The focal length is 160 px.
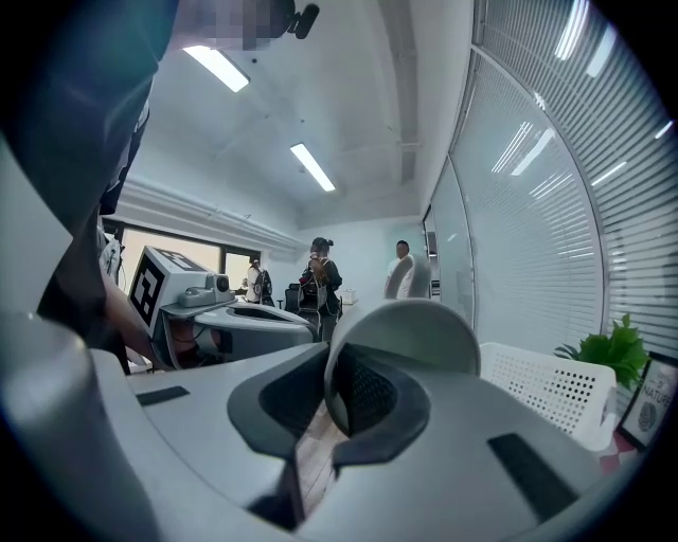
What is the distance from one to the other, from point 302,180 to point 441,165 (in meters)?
2.87

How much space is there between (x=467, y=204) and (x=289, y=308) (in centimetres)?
350.4

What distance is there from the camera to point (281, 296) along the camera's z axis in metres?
3.75

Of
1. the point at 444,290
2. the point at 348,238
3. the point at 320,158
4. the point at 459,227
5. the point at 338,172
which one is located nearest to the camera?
the point at 459,227

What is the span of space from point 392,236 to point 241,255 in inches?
130.62

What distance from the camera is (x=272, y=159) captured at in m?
2.60

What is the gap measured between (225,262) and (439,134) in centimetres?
382.9

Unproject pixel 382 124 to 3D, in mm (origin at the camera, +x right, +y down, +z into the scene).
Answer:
(726, -2285, 2004)

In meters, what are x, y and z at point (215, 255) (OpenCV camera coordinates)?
(-2.231, -0.201, 2.503)

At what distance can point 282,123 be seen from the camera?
1.89 m

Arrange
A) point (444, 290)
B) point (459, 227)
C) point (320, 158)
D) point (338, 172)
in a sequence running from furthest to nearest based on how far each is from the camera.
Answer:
1. point (338, 172)
2. point (320, 158)
3. point (444, 290)
4. point (459, 227)

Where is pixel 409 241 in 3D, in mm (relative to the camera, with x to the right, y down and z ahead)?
(1609, -556, 3377)

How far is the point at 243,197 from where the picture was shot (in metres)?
2.65

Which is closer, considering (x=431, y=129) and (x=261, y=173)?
(x=431, y=129)

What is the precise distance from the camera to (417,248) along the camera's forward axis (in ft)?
10.84

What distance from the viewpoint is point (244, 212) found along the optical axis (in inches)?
106.50

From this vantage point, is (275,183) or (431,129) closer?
(431,129)

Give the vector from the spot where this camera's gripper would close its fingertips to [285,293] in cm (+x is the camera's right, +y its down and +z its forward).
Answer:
(-122.8, 59.0, 354.0)

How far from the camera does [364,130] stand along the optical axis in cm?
215.0

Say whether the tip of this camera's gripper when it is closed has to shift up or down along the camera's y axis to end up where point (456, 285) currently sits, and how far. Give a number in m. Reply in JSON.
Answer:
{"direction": "down", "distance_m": 0.164}

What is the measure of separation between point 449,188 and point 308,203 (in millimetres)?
3615

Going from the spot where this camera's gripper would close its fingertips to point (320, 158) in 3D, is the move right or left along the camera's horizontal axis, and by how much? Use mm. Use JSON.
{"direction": "left", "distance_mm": 329}

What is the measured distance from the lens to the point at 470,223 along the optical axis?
3.788 ft

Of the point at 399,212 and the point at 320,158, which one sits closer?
the point at 320,158

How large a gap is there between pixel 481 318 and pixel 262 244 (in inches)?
144.32

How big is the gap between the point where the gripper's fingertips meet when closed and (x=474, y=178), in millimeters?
1597

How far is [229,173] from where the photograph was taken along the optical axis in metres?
2.30
